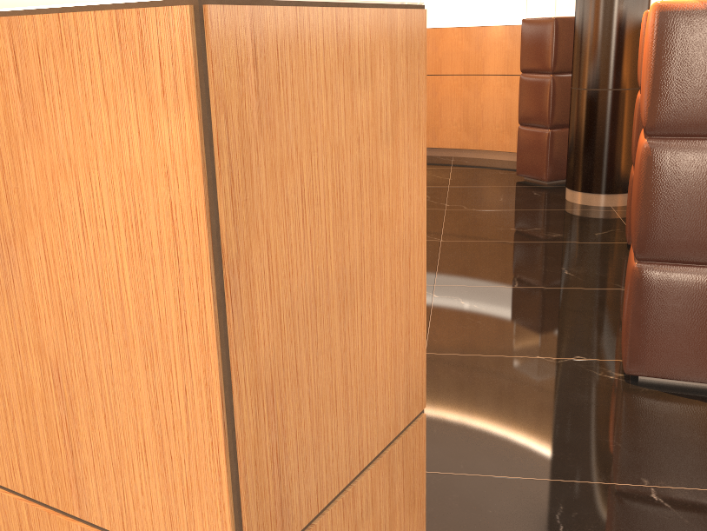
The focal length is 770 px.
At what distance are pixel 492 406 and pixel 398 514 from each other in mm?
2116

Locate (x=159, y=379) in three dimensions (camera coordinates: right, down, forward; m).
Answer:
(-0.17, 0.10, 0.69)

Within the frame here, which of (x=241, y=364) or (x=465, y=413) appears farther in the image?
(x=465, y=413)

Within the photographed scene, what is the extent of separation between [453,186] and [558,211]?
4.41 ft

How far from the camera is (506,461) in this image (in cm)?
266

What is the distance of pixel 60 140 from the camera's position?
67 centimetres

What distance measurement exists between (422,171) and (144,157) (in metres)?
0.40

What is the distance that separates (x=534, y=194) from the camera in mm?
6885

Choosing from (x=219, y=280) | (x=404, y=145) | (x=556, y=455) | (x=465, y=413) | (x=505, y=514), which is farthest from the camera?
(x=465, y=413)

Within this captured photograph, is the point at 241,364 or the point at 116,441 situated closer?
the point at 241,364

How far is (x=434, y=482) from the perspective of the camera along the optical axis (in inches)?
99.9

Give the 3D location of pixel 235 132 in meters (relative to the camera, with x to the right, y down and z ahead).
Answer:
(-0.09, -0.11, 0.61)

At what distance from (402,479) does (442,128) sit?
8225mm

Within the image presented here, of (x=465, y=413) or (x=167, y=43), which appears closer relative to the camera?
(x=167, y=43)

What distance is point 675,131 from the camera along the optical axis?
2.89 metres

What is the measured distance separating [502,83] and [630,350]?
5.77 meters

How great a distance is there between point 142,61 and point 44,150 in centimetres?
15

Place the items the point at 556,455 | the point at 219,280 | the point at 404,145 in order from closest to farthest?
the point at 219,280, the point at 404,145, the point at 556,455

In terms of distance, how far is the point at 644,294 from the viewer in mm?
3082

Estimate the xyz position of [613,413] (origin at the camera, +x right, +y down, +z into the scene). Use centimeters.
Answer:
(99, 56, 297)

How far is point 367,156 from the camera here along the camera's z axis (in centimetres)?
81

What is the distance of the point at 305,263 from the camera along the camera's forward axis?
28.7 inches

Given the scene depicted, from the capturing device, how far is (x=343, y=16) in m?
0.73
